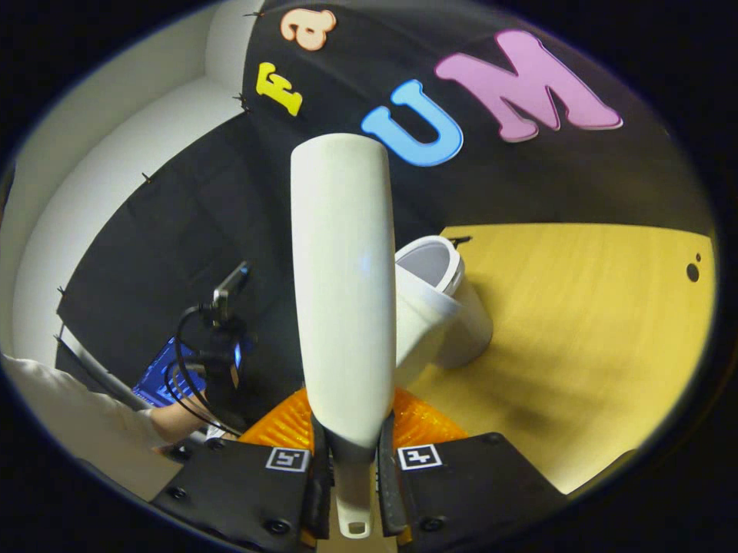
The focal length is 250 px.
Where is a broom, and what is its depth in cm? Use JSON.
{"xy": [340, 283], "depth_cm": 7.9}
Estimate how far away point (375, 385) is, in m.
0.086
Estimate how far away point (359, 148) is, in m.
0.075
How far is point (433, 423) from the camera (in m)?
0.083
